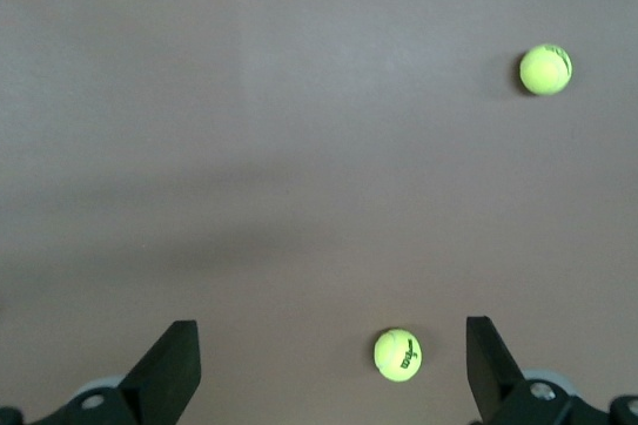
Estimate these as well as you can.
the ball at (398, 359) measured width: 6.7 cm
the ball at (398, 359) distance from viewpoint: 63.0 cm
